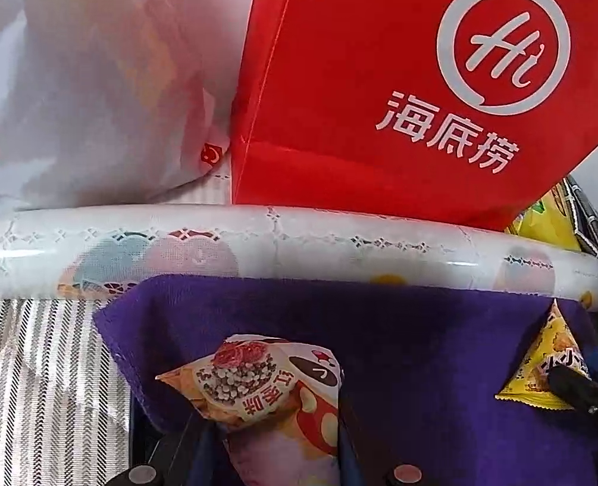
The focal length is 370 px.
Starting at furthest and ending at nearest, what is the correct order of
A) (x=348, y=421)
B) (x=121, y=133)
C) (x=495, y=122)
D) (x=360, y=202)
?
(x=360, y=202)
(x=495, y=122)
(x=121, y=133)
(x=348, y=421)

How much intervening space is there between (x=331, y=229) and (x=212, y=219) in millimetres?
56

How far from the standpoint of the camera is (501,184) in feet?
0.727

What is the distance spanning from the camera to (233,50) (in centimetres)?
23.9

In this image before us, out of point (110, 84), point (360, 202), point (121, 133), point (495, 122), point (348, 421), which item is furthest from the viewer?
point (360, 202)

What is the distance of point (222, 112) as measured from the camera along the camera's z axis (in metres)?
0.257

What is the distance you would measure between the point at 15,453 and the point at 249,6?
0.292 m

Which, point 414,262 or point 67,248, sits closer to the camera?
point 67,248

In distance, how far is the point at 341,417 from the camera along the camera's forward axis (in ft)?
0.309

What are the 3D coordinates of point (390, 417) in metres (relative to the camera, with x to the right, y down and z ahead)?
(0.048, 0.086, 0.166)

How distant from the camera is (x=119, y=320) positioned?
122 millimetres

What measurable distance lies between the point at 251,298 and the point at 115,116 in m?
0.101

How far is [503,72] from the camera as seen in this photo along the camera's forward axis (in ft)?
0.516

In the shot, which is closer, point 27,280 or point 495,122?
point 27,280

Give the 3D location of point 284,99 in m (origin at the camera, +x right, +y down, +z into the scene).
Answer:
(-0.006, -0.071, 0.172)

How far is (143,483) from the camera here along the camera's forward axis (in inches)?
2.42

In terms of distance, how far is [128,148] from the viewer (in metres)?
0.156

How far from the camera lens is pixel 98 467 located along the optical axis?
117 millimetres

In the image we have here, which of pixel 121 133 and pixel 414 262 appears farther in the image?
pixel 414 262

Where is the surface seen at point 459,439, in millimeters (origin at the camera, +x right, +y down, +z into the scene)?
(93, 105, 169)

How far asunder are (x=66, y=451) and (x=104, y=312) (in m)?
0.068

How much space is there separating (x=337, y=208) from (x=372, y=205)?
0.023 metres

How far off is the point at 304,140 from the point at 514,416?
21.3 centimetres
